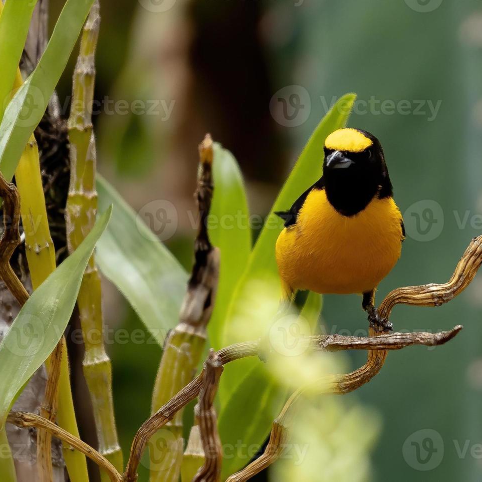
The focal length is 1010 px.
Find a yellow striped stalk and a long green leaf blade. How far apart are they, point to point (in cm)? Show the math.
Yellow striped stalk: pixel (79, 230), depth ≈ 39.7 cm
Long green leaf blade: pixel (40, 323), depth ≈ 33.7 cm
Offset in the image plane ≈ 3.2 cm
Depth offset = 39.7 - 33.7 = 6.0 cm
Straight-line distance = √(offset in the image plane² + depth offset²) = √(3.2² + 6.0²) = 6.8 cm
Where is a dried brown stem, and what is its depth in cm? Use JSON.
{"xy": [8, 221], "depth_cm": 33.1}
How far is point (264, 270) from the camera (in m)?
0.449
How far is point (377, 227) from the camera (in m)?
0.344
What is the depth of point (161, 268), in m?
0.479
